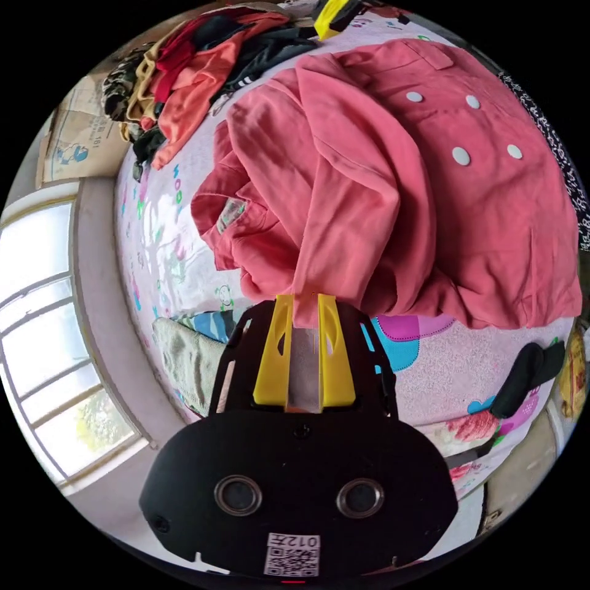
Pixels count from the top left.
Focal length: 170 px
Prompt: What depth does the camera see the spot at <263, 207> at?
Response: 23.3 cm.

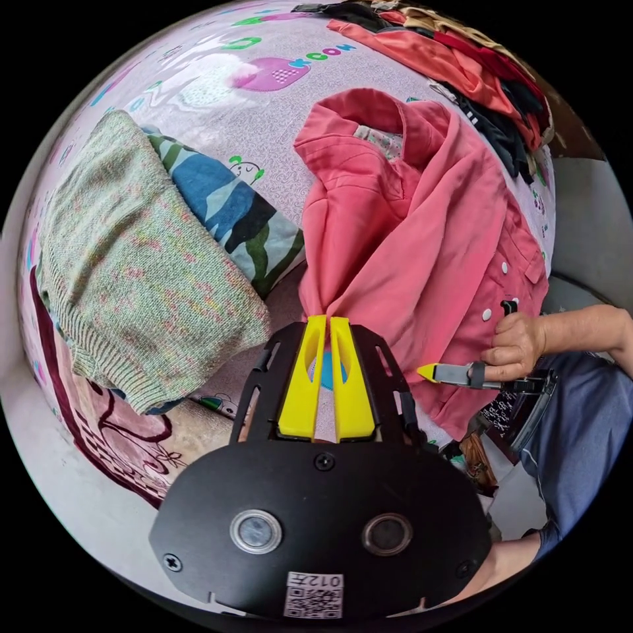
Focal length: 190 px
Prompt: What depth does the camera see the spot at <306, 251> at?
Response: 17.6 cm.

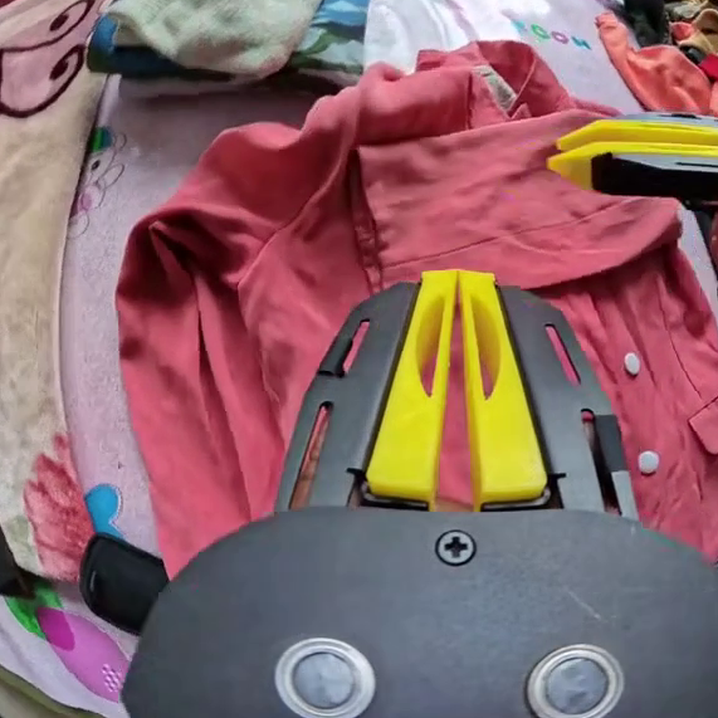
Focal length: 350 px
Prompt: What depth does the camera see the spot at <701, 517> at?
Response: 28.5 cm.

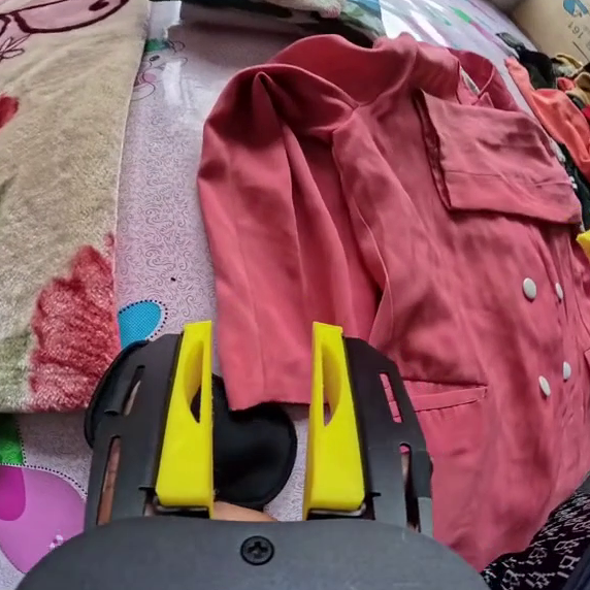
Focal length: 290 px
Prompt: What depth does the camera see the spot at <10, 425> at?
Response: 15.2 cm.

